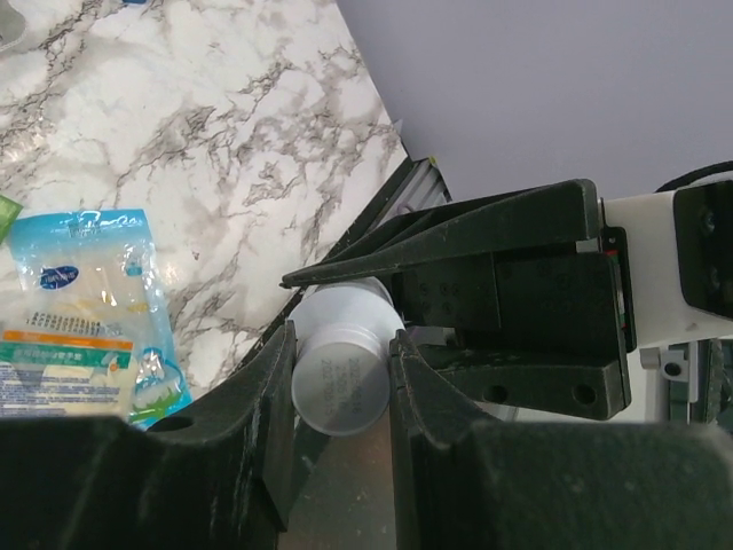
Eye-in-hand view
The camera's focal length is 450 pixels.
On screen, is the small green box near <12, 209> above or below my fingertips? Above
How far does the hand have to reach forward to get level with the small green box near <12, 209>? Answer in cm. Around 14.7 cm
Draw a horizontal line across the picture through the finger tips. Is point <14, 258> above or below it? Above
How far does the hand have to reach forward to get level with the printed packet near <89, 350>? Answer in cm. Around 8.9 cm
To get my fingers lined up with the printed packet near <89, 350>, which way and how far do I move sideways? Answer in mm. Left: 199 mm
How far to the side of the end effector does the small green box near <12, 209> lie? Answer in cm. Left: 23.4 cm
